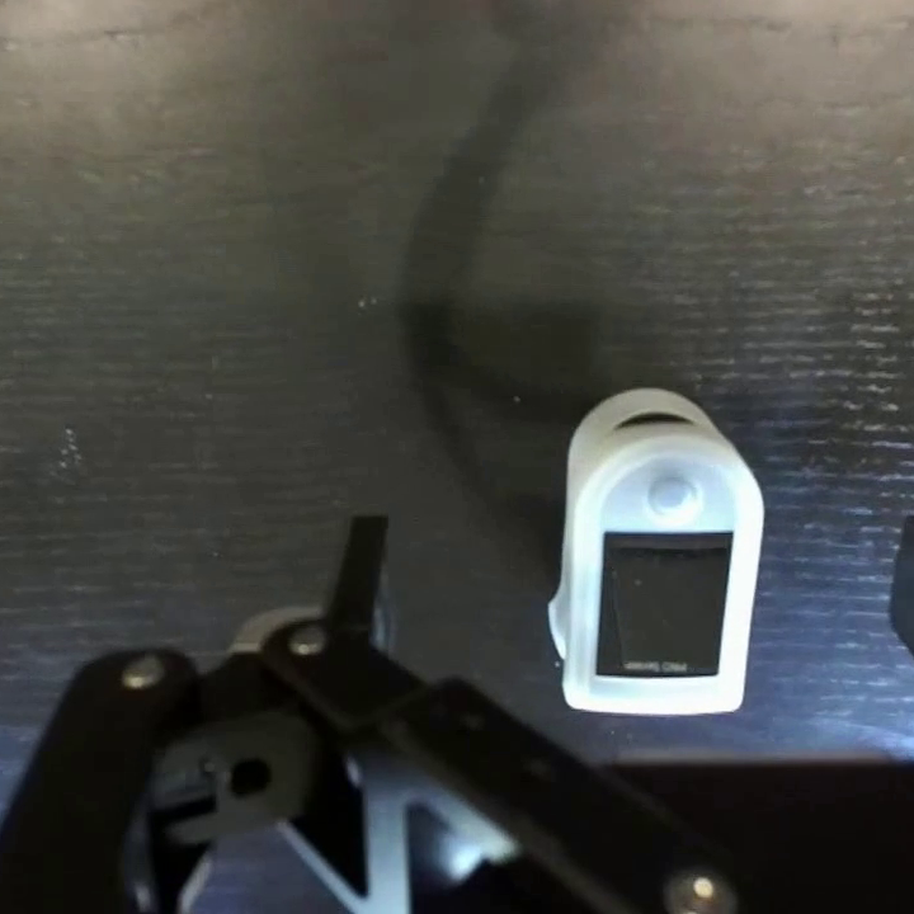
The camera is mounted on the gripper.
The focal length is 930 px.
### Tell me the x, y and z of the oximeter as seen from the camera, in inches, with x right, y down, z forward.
1.3, 0.3, 6.4

